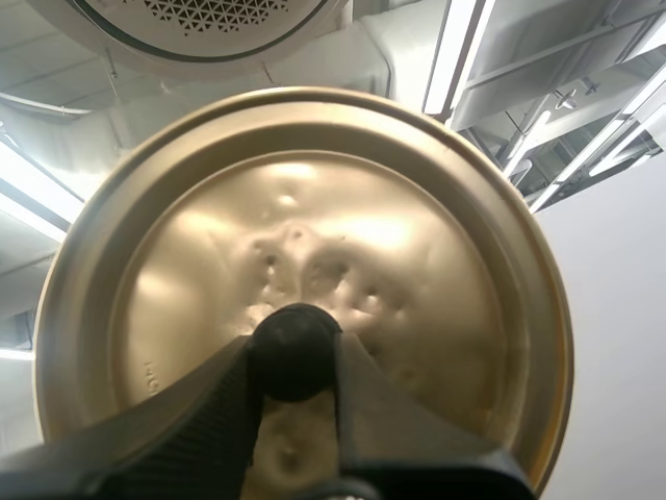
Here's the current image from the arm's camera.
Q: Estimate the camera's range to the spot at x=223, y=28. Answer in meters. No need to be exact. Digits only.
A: 1.1
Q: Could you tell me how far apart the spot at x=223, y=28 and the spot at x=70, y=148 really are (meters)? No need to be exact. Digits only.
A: 1.1
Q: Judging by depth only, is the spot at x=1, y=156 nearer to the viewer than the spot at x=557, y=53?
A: Yes.
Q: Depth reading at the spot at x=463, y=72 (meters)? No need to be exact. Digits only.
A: 1.9
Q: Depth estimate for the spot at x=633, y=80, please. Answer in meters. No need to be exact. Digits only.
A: 3.1
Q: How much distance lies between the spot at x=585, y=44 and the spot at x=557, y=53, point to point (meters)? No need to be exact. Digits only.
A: 0.2
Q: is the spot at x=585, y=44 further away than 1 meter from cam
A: Yes.
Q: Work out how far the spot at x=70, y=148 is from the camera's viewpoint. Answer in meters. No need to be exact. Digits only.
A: 1.8
